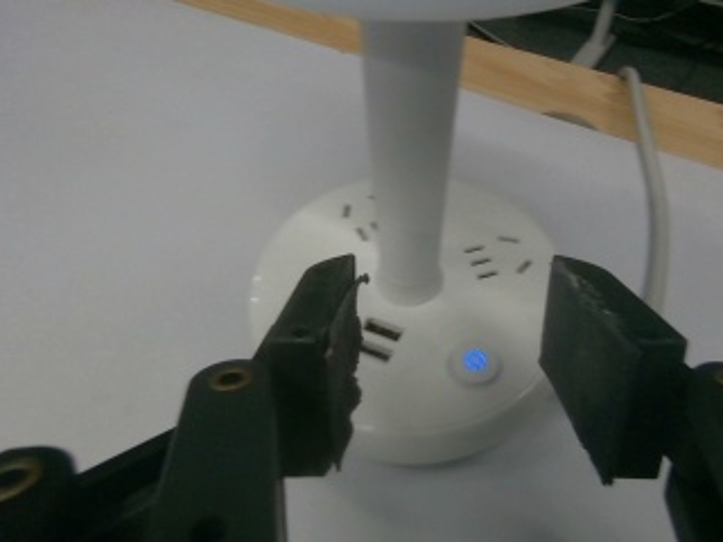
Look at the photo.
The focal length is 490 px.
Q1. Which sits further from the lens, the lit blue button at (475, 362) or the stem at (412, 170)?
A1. The lit blue button

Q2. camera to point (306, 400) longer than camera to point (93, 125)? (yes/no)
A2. No

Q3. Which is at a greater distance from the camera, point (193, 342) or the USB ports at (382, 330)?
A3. Point (193, 342)

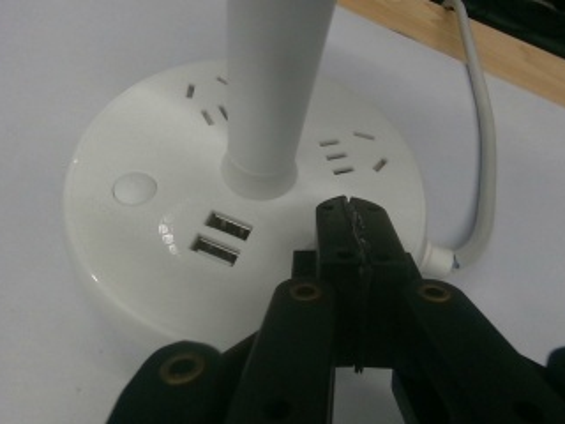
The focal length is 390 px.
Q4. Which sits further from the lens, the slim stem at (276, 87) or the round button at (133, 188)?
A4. The round button

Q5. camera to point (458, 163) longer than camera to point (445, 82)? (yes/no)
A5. No

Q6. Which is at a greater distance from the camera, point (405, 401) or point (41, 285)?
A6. Point (41, 285)

